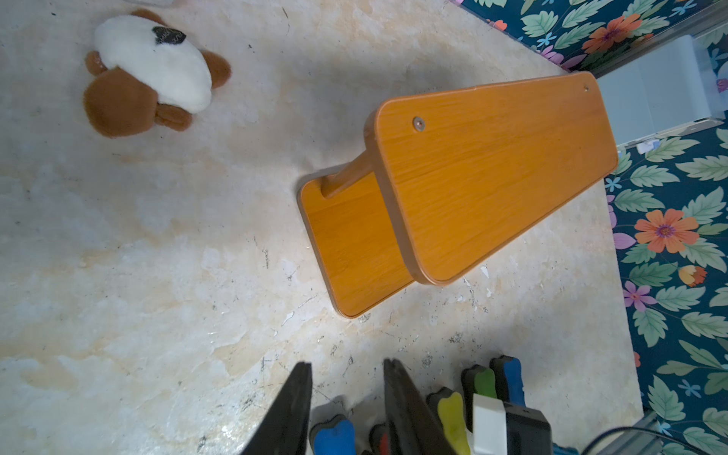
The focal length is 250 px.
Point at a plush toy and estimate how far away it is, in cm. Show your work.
Position in the image: (155, 81)
Edge pixels: (108, 136), (177, 30)
Size in pixels = √((177 - 108)² + (136 - 30)²) = 126 px
Actual size ≈ 9.1 cm
Depth = focal length · actual size / size in pixels = 250 · 9.1 / 126 = 18.1 cm
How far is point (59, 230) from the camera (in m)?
0.174
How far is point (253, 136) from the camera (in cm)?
24.3
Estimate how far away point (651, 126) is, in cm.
45.9
